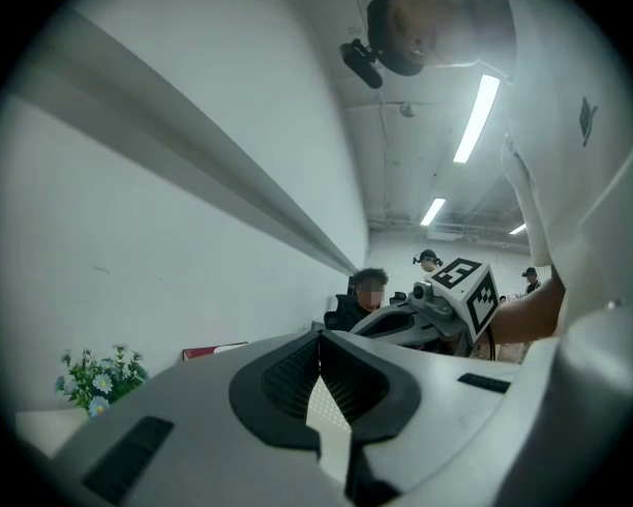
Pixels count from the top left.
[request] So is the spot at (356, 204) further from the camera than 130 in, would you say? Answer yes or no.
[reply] no
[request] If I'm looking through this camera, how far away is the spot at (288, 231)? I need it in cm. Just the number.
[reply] 96.5
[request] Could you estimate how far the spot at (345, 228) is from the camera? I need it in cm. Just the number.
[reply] 175.1
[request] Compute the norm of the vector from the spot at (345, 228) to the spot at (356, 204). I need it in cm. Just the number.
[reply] 80.0
